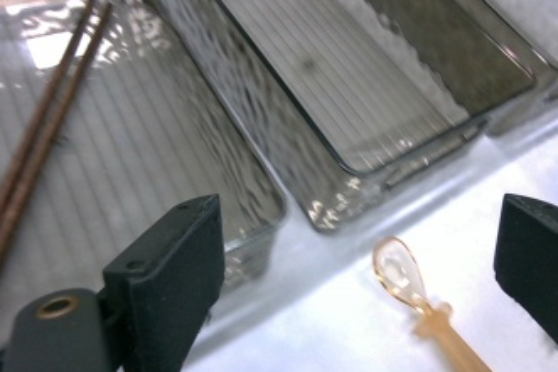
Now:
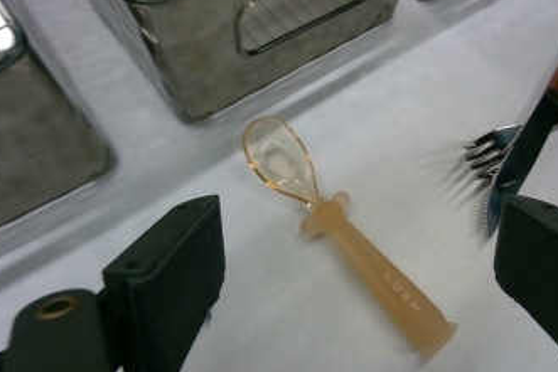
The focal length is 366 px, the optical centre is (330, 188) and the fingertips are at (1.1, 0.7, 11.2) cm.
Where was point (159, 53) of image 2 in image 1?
[336, 192]
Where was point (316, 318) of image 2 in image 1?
out of view
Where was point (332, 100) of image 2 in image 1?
[428, 219]
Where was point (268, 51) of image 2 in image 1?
[395, 184]
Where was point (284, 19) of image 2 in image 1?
[413, 164]
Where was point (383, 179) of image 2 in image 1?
[473, 291]
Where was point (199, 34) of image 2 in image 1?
[369, 183]
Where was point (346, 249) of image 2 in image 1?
[452, 353]
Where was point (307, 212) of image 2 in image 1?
[418, 318]
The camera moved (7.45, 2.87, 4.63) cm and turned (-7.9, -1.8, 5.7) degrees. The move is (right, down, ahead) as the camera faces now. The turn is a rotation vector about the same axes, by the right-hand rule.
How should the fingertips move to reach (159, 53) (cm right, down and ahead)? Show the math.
Same point in image 1: (336, 192)
Lens distortion: small
Without the rotation = (336, 192) rotated by (7.9, 1.8, -5.7) degrees = (345, 140)
Parallax in x = 345 - 159 = 186 px
Pixels from centre = 345 - 330 = 15 px
Depth = (focal length * move right - pixels from centre * move ahead) / parallax = (366 * 7.45 - 15 * 4.63) / 186 = (2726.7 - 69.45) / 186 = 2657.25 / 186 = 14.3 cm
Right of the camera = (x - centre x) * depth / focal length = (159 - 330) * 14.3 / 366 = -6.7 cm
Down from the camera = (y - centre y) * depth / focal length = (53 - 188) * 14.3 / 366 = -5.3 cm
Offset = (right, down, depth) - fingertips = (-6.7, -5.3, 14.3) - (1.1, 0.7, 11.2) = (-7.8, -6.0, 3.1) cm
Is that point where the fingertips would close? no
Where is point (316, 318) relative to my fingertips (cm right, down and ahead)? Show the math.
Same point in image 1: out of view, so can't triangulate
Depth: about 15.9 cm
Right of the camera = (x - centre x) * depth / focal length = (316 - 330) * 15.9 / 366 = -0.6 cm
Down from the camera = (y - centre y) * depth / focal length = (318 - 188) * 15.9 / 366 = 5.6 cm
Offset = (right, down, depth) - fingertips = (-0.6, 5.6, 15.9) - (1.1, 0.7, 11.2) = (-1.7, 4.9, 4.7) cm
Is that point where the fingertips would close? no
